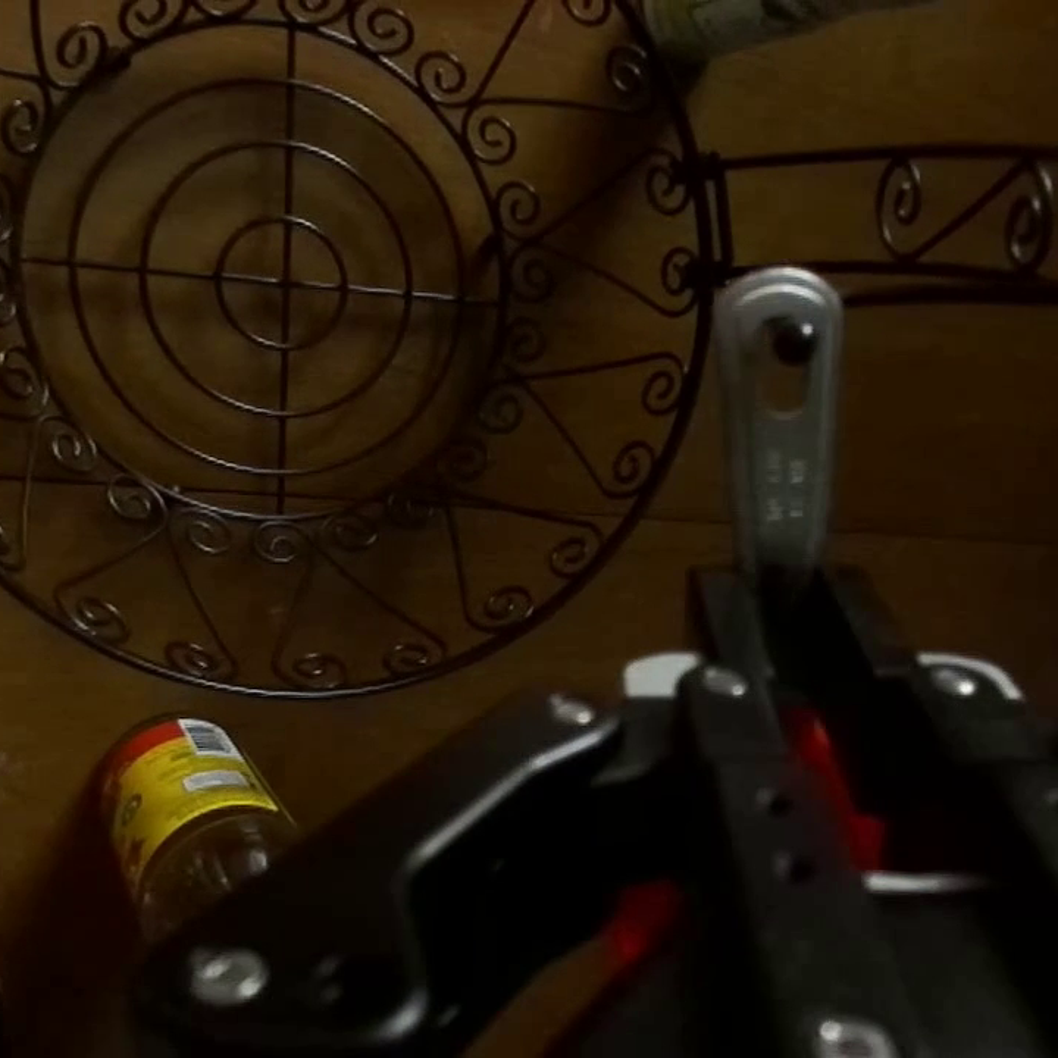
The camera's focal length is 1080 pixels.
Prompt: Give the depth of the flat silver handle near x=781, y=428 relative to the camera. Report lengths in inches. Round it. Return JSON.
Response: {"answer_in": 6}

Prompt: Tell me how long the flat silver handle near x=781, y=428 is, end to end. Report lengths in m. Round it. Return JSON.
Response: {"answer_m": 0.04}

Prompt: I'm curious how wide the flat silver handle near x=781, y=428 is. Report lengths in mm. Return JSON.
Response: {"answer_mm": 16}

